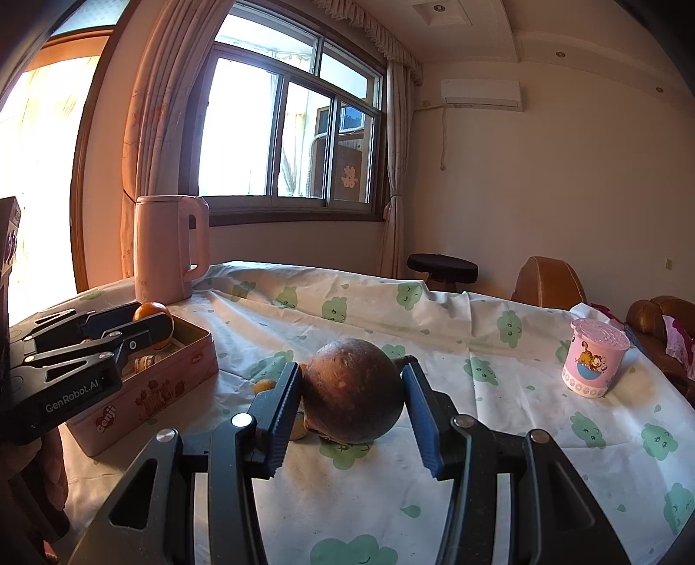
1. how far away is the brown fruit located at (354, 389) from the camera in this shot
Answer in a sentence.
The range from the camera to the brown fruit located at (354, 389) is 0.098 m.
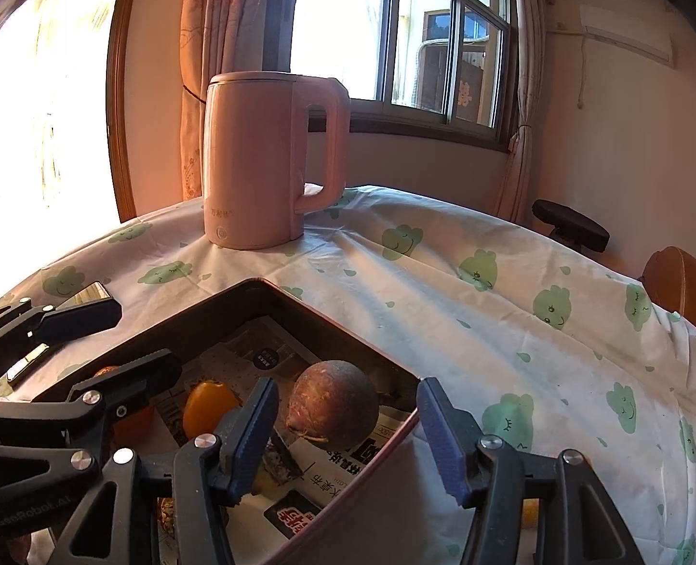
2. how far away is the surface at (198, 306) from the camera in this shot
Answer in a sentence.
The range from the camera to the surface at (198, 306) is 0.177 m.
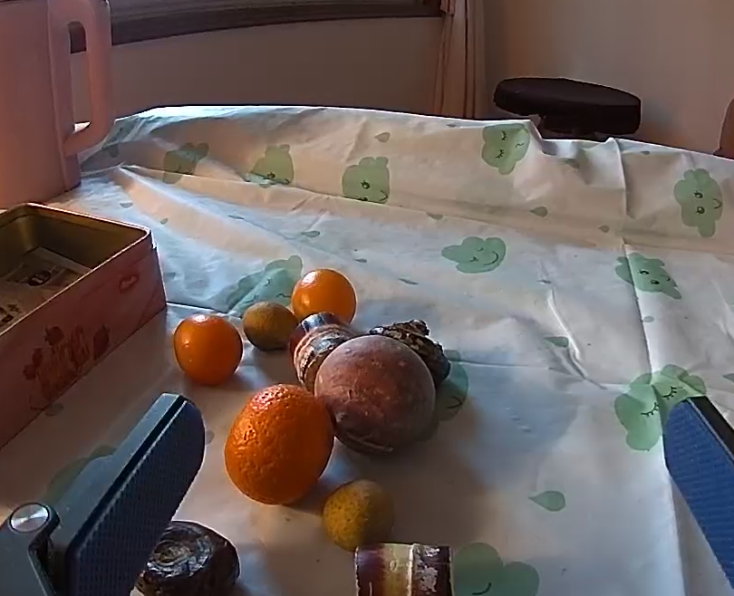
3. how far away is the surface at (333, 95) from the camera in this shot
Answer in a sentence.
The range from the camera to the surface at (333, 95) is 1.873 m.
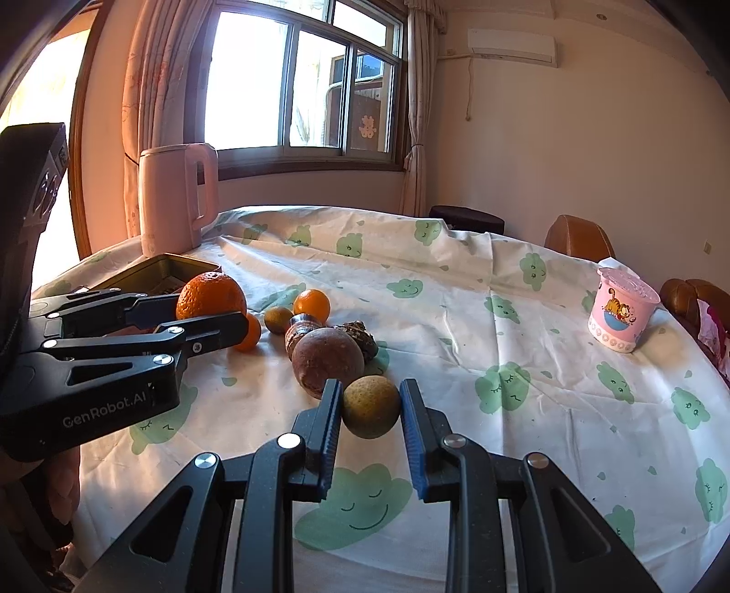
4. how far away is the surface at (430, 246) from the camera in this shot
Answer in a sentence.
The range from the camera to the surface at (430, 246) is 0.404 m.
